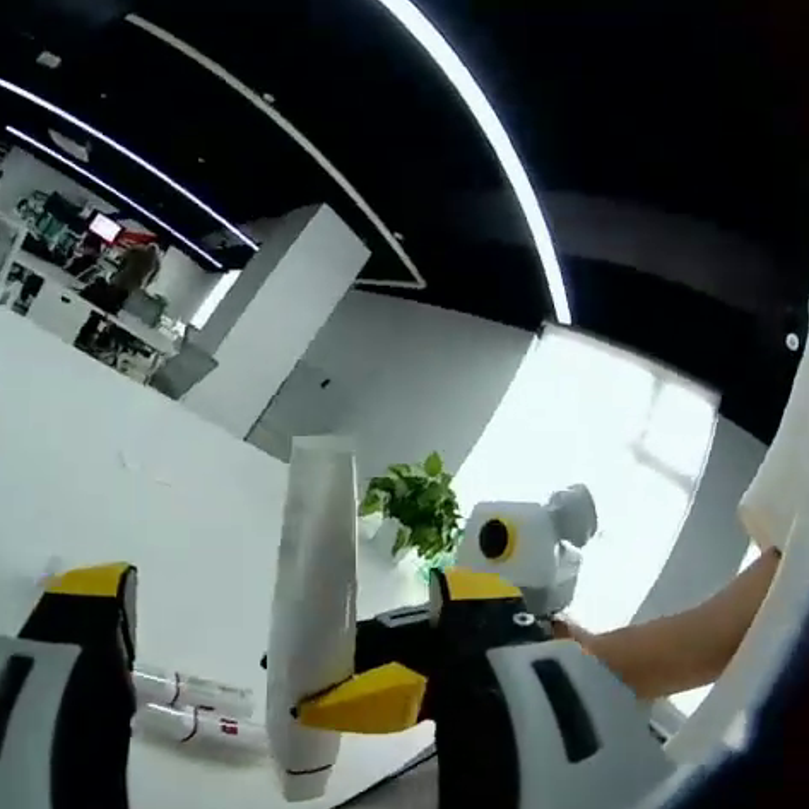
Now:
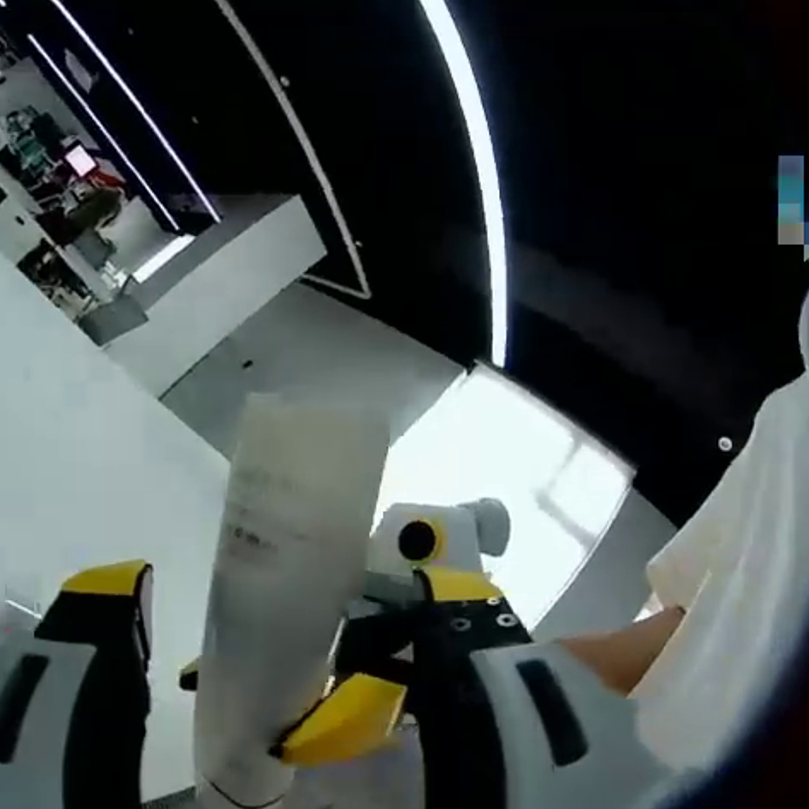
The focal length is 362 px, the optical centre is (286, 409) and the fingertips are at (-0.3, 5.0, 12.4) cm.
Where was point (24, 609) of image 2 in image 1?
[147, 676]
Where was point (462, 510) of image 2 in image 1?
[537, 503]
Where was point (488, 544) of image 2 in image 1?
[569, 532]
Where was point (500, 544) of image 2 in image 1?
[582, 530]
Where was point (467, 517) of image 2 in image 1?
[540, 510]
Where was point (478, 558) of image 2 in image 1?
[554, 548]
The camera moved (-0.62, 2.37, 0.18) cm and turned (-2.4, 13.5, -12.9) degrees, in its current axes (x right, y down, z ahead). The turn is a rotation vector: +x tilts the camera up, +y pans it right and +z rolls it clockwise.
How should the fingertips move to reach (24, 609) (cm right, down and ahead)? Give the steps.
In image 1: (147, 676)
Lens distortion: too large to triangulate
Depth: about 17.7 cm
Right of the camera: about -18.7 cm
Down from the camera: about 14.3 cm
Offset = (right, down, depth) - fingertips = (-18.7, 14.3, 17.7) - (-0.3, 5.0, 12.4) = (-18.4, 9.3, 5.3) cm
Between the fingers? no
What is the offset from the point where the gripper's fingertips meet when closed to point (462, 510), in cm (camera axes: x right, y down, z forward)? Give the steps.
In image 1: (537, 503)
Lens distortion: too large to triangulate
Depth: about 17.3 cm
Right of the camera: about 9.5 cm
Down from the camera: about 5.5 cm
Offset = (right, down, depth) - fingertips = (9.5, 5.5, 17.3) - (-0.3, 5.0, 12.4) = (9.8, 0.5, 4.9) cm
Between the fingers? no
